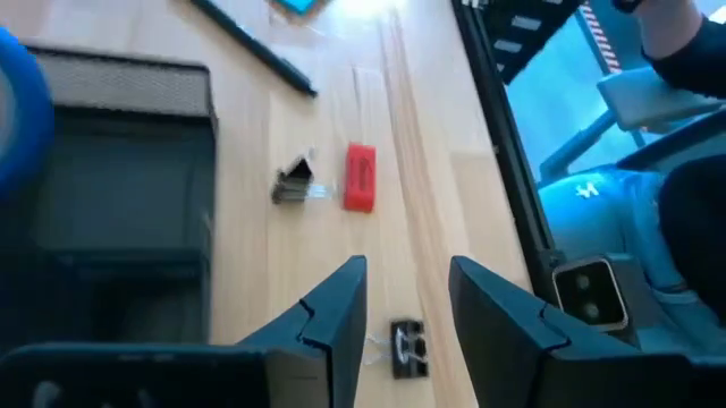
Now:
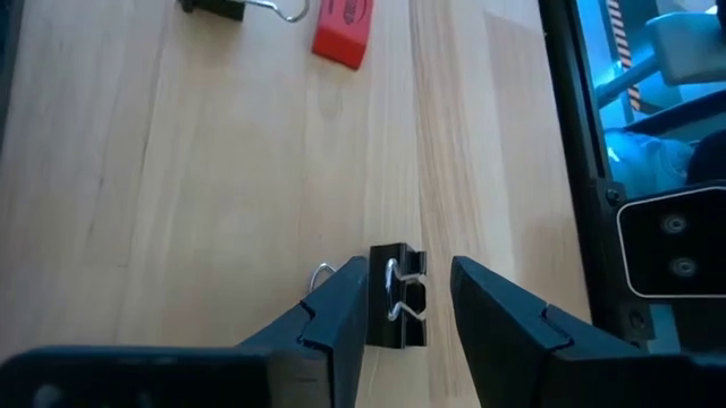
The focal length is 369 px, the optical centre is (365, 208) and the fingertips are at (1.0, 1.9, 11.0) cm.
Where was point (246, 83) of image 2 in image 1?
[311, 236]
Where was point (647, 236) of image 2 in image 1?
[569, 290]
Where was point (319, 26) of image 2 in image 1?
[346, 195]
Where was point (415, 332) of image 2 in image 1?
[421, 369]
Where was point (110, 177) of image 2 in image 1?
[253, 309]
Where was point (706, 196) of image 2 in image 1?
[598, 265]
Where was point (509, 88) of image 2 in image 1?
[472, 202]
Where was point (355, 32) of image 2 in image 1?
[366, 192]
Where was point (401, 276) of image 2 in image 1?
[409, 338]
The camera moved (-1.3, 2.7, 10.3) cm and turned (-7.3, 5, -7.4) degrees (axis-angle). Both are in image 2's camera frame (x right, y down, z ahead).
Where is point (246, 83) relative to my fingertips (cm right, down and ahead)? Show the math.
In image 1: (311, 236)
Lens distortion: small
Corrected for the turn = (311, 236) rotated by (7.3, -5, 7.4) degrees = (277, 180)
Parallax in y = 180 - 83 = 97 px
Pixels from centre = 180 - 208 = -28 px
Depth = (focal length * move down - pixels from centre * move ahead) / parallax = (369 * 2.7 - (-28) * 10.3) / 97 = (996.3 - (-288.4)) / 97 = 1284.7 / 97 = 13.2 cm
Right of the camera = (x - centre x) * depth / focal length = (246 - 365) * 13.2 / 369 = -4.3 cm
Down from the camera = (y - centre y) * depth / focal length = (83 - 208) * 13.2 / 369 = -4.5 cm
From the fingertips = (right, down, depth) - fingertips = (-4.3, -4.5, 13.2) - (1.0, 1.9, 11.0) = (-5.3, -6.4, 2.2) cm
Would closing now pinch that exact spot? no
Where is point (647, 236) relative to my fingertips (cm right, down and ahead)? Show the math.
In image 1: (569, 290)
Lens distortion: small
Corrected for the turn = (569, 290) rotated by (7.3, -5, 7.4) degrees = (516, 261)
Parallax in x = 516 - 647 = -131 px
Pixels from centre = 516 - 365 = 151 px
Depth = (focal length * move right - pixels from centre * move ahead) / parallax = (369 * (-1.3) - 151 * 10.3) / (-131) = (-479.7 - 1555.3) / (-131) = -2035 / (-131) = 15.5 cm
Right of the camera: about 12.0 cm
Down from the camera: about 1.2 cm
From the fingertips = (right, down, depth) - fingertips = (12.0, 1.2, 15.5) - (1.0, 1.9, 11.0) = (11.0, -0.7, 4.5) cm
Would closing now pinch that exact spot? no
